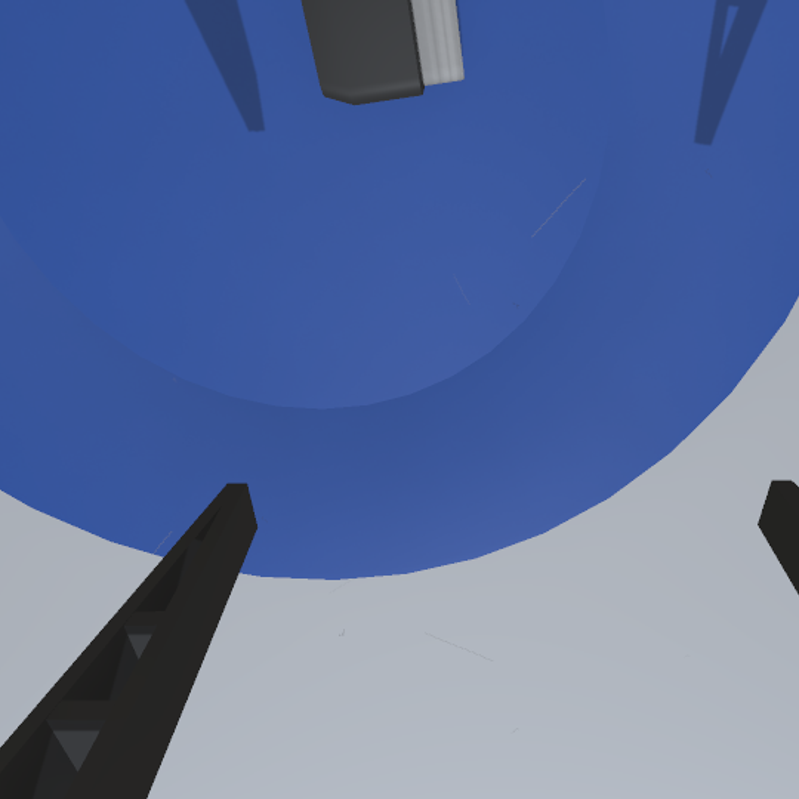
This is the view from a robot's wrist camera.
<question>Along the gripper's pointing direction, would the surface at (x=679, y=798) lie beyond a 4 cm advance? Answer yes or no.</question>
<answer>Yes</answer>
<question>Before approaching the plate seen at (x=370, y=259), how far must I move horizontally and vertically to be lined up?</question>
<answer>3.2 cm to the left; 2.3 cm up</answer>
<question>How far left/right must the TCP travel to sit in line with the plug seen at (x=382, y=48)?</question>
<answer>2.5 cm to the left</answer>
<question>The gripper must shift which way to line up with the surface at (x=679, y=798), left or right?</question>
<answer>Right</answer>
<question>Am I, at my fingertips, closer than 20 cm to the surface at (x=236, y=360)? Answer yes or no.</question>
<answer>Yes</answer>
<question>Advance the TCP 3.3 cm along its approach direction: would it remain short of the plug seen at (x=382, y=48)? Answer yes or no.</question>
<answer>Yes</answer>
